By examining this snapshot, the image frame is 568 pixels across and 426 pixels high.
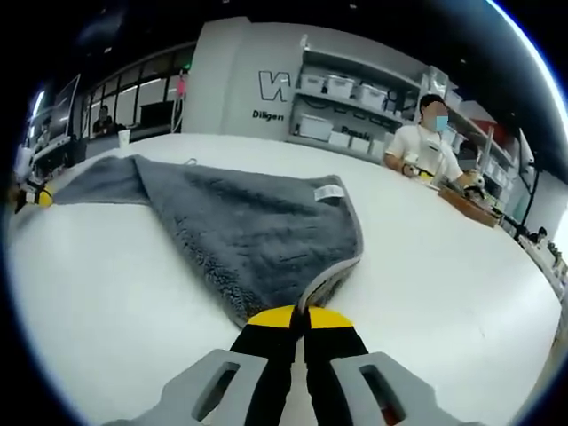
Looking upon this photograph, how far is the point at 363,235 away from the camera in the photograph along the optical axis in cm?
25.8

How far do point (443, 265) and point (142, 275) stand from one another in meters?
0.388

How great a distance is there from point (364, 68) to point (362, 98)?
1.658 feet

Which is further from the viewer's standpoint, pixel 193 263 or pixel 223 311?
pixel 193 263

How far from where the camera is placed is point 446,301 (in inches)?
6.22

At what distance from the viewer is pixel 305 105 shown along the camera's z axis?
2.258 meters

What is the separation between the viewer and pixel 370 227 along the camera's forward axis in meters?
0.285

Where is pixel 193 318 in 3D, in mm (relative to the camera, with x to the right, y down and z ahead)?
(-74, 72, 111)

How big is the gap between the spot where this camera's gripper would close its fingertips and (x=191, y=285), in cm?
9.8

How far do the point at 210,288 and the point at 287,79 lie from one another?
282.6 cm

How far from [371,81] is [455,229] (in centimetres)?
265.7

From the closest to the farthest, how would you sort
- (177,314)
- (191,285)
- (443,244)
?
1. (177,314)
2. (191,285)
3. (443,244)

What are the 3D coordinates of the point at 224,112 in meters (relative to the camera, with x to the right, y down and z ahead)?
(-1.013, -1.574, 2.251)

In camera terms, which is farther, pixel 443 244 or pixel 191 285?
pixel 443 244

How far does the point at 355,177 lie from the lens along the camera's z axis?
570mm

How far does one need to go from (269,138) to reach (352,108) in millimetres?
1286

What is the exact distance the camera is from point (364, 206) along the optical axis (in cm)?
36.1

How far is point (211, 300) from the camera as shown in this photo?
0.422ft

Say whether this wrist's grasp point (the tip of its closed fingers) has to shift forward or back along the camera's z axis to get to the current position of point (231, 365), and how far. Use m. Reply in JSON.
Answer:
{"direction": "back", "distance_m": 0.073}

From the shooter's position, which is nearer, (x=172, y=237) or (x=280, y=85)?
(x=172, y=237)

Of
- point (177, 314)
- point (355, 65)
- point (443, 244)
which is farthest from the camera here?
point (355, 65)

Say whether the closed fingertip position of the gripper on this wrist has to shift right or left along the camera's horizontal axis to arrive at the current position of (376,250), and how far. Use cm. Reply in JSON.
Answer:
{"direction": "right", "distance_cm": 9.8}

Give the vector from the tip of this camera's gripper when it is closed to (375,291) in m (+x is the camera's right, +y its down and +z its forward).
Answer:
(0.071, 0.016, 0.039)

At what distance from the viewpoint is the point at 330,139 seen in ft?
6.887

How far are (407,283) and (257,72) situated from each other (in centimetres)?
293.8

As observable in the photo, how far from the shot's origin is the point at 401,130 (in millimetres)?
1018

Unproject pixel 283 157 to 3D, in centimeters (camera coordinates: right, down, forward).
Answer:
(-3.6, -21.8, 61.9)
